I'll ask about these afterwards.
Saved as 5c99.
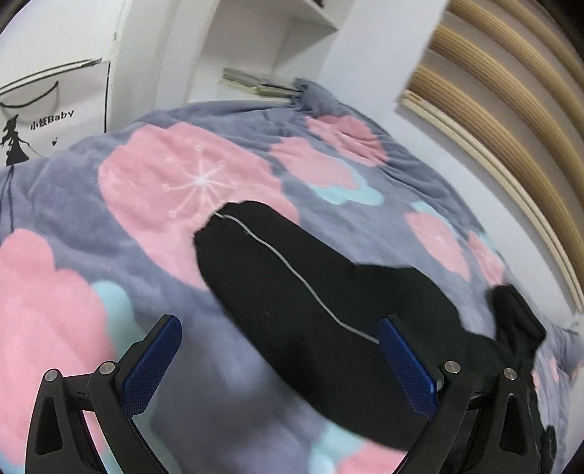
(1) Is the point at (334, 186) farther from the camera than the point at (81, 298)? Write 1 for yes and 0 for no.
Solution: 1
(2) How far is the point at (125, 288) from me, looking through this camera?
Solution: About 6.2 inches
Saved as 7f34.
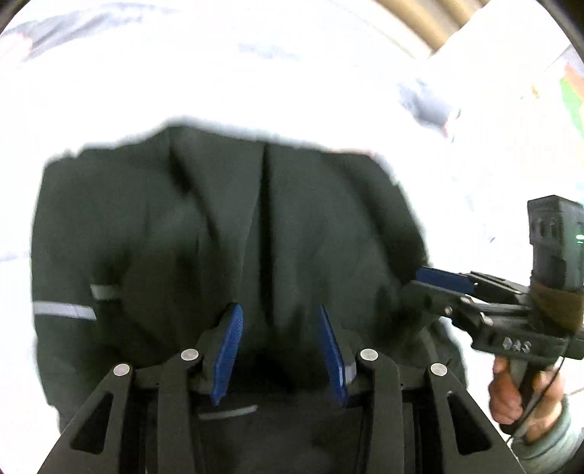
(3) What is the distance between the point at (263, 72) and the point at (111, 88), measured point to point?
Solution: About 12.6 inches
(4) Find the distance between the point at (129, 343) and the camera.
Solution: About 5.2 inches
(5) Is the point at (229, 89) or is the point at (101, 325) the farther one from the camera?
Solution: The point at (229, 89)
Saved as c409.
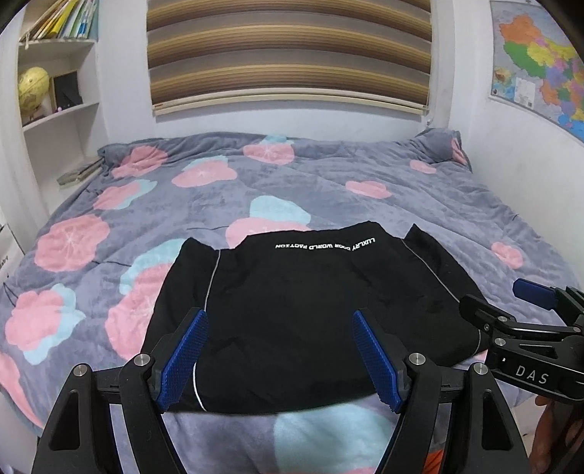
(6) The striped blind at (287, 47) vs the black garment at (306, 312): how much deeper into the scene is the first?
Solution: About 20.6 inches
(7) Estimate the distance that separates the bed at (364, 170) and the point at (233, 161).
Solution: About 20.4 inches
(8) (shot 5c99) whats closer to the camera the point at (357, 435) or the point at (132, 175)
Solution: The point at (357, 435)
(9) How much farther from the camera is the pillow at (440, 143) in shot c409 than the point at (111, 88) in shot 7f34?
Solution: 27.6 inches
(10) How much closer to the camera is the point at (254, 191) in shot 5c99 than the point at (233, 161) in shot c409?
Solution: 23.0 inches
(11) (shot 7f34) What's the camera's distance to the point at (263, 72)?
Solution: About 16.9 inches
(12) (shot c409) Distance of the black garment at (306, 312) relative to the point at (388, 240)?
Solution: About 8.6 inches
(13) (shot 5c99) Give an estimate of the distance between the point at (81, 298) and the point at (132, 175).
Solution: About 6.5 inches
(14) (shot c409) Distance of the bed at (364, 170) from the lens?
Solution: About 34.9 inches
